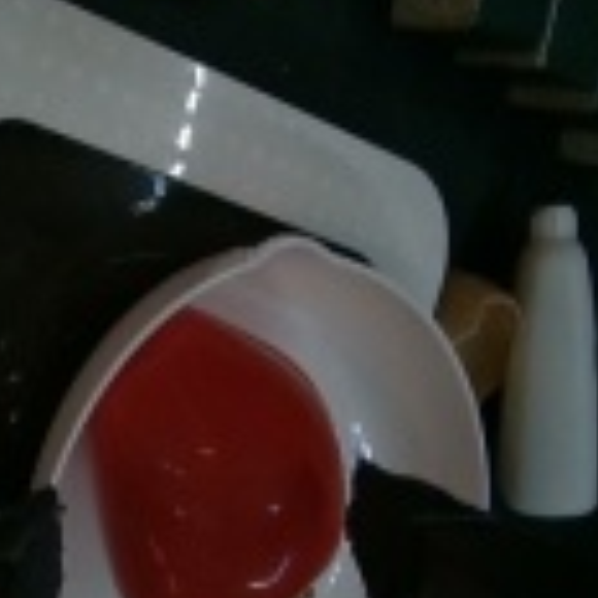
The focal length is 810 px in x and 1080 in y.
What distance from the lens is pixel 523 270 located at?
0.831ft

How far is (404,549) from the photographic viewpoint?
124 mm

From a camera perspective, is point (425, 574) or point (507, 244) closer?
point (425, 574)

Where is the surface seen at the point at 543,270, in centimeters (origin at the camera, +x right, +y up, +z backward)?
(7.0, 0.5, -25.0)

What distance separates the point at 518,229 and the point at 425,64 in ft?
0.175

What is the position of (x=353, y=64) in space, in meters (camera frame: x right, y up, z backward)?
(0.014, 0.047, -0.231)

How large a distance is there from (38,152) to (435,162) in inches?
4.65

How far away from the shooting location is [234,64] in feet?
0.700

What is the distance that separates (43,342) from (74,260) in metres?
0.017

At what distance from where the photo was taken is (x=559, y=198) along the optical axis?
275 mm

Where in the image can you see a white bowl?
(384, 384)

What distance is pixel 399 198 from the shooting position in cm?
22.9

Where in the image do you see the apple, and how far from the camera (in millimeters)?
(219, 487), 167 millimeters

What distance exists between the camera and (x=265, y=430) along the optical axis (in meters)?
0.173

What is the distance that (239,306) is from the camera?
0.194 m

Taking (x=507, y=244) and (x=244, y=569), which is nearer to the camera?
(x=244, y=569)

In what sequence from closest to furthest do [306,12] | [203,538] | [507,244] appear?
[203,538], [306,12], [507,244]

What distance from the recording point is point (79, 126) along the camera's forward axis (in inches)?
7.30

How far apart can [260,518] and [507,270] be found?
0.421 feet
